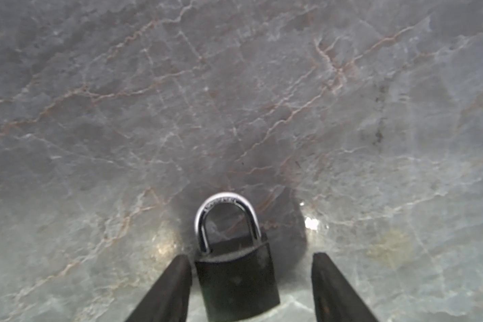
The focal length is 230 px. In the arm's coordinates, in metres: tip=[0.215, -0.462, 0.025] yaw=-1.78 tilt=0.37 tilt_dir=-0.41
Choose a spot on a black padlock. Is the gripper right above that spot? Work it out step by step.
Black padlock: pixel (236, 283)
Where the gripper would land: (244, 270)
Error right in the picture ≈ -0.004 m
Error up in the picture ≈ -0.005 m
Picture right, in the arm's axes = (cos(yaw), sin(yaw)) = (cos(-1.78), sin(-1.78)) = (-0.208, -0.978)
Picture up, in the arm's axes = (-sin(yaw), cos(yaw)) = (0.978, -0.208)
Move = error right × picture right + error up × picture up = -0.004 × (-0.208, -0.978) + (-0.005) × (0.978, -0.208) = (-0.004, 0.005) m
Goal = tip + move = (0.215, -0.462) + (-0.004, 0.005) = (0.211, -0.457) m
Distance to move = √((-0.004)² + 0.005²) = 0.006 m
Lined up (within 0.02 m)? 0.006 < 0.02, so yes
